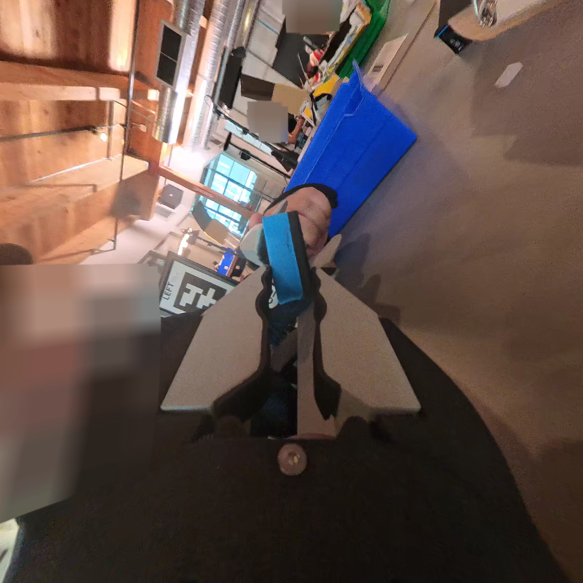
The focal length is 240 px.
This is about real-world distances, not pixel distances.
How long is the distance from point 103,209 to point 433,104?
18.717 feet

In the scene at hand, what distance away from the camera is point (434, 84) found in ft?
1.12

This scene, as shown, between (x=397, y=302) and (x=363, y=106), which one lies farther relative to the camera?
(x=363, y=106)

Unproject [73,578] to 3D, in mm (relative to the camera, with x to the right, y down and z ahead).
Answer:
(-32, 43, 36)

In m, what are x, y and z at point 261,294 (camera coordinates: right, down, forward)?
(-0.013, 0.001, 0.107)

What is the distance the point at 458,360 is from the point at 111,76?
17.060 ft

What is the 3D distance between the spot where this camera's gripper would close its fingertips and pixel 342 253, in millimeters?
265

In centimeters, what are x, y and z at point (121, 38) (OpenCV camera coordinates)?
(-234.2, -348.4, 337.2)

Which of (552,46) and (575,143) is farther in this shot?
(552,46)

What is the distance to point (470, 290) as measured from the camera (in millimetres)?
175

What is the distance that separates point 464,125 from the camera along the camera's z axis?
0.822ft

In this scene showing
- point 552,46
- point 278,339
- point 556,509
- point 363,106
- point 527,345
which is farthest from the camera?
point 278,339

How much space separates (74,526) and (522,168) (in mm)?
277

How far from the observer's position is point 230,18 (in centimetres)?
450.7

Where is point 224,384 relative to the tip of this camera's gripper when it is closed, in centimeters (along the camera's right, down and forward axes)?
(-1.8, 4.1, -8.4)

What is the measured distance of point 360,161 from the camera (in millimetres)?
347

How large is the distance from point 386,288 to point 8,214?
13.288 feet

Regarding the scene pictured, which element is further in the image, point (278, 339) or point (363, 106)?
point (278, 339)

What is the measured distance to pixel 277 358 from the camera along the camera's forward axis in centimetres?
63.9

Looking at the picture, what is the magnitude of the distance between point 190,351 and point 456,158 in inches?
11.67

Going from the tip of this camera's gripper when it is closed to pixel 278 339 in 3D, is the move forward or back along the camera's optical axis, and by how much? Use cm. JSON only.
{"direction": "forward", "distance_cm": 41.2}

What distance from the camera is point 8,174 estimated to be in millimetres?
2775

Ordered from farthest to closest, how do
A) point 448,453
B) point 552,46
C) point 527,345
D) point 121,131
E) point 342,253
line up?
1. point 121,131
2. point 342,253
3. point 552,46
4. point 527,345
5. point 448,453

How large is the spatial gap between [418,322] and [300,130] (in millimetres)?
3397

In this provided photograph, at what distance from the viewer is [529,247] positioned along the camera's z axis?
0.15 m

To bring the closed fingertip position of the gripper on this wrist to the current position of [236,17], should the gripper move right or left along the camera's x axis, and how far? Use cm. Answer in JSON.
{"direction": "left", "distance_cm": 104.2}

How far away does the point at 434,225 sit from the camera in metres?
0.23
